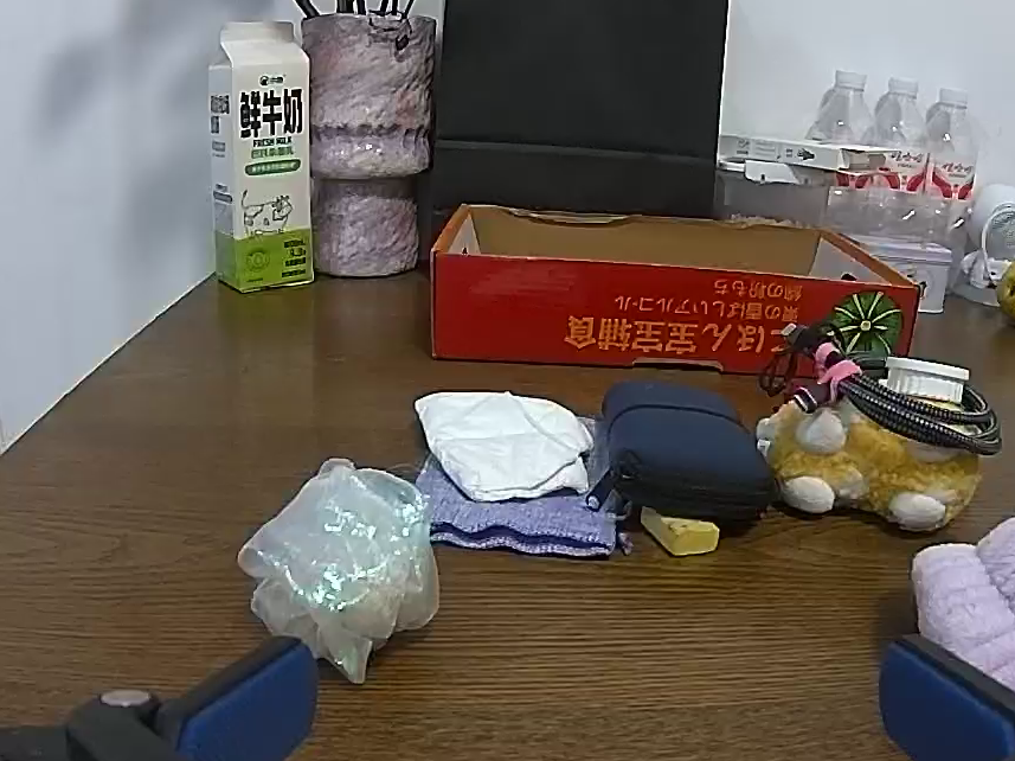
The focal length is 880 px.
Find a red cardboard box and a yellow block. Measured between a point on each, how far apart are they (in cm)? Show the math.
Red cardboard box: pixel (620, 291), depth ≈ 55.6 cm
Yellow block: pixel (686, 537), depth ≈ 35.6 cm
Difference in the image plane ≈ 13.3 cm
Depth difference = 55.6 - 35.6 = 20.0 cm
Straight-line distance = √(difference in the image plane² + depth difference²) = √(13.3² + 20.0²) = 24.0 cm
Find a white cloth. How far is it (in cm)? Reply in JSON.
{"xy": [508, 446], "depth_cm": 41.1}
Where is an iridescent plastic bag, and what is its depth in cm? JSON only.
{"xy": [344, 569], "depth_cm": 25.1}
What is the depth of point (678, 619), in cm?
31.8
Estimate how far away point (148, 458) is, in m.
0.41
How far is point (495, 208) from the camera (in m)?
0.76
